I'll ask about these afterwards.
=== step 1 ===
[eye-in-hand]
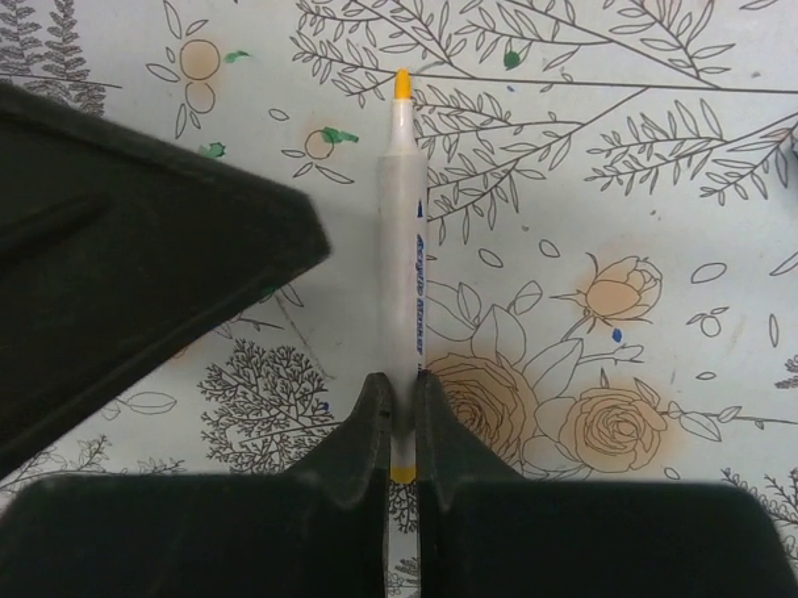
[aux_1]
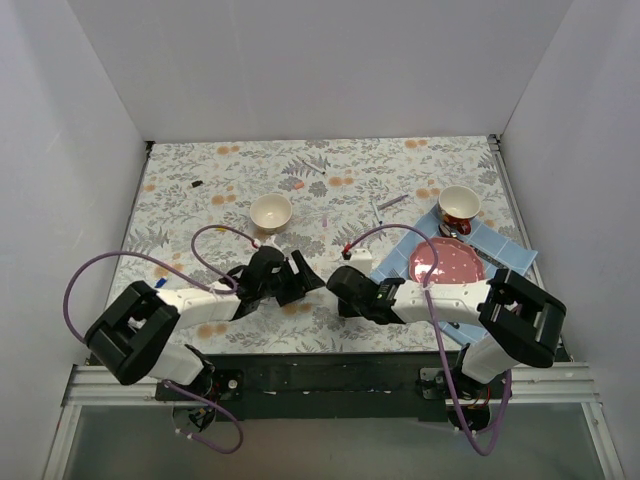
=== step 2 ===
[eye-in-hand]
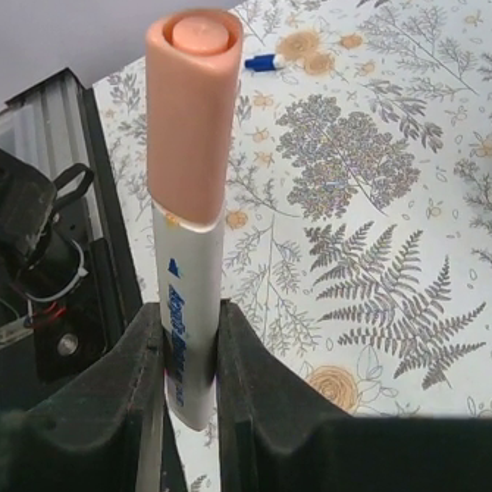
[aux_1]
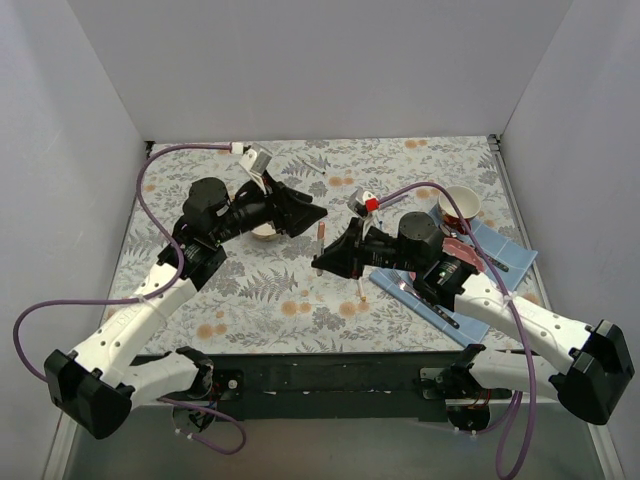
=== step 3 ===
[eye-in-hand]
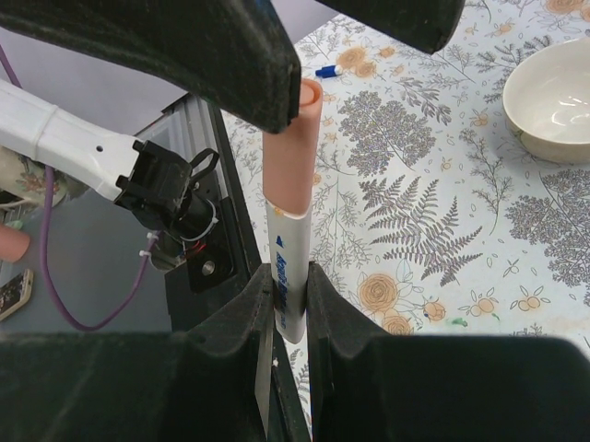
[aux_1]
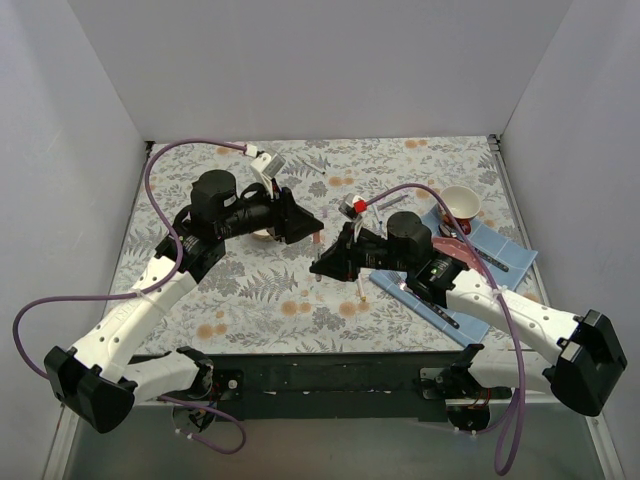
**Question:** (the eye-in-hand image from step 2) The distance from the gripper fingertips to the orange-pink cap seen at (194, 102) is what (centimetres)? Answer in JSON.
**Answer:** {"estimate_cm": 8.4}

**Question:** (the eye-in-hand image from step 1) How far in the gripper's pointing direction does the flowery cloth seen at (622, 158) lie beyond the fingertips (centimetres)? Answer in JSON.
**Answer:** {"estimate_cm": 3.2}

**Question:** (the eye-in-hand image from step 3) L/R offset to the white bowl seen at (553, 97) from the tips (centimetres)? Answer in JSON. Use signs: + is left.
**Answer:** {"left_cm": -25.3}

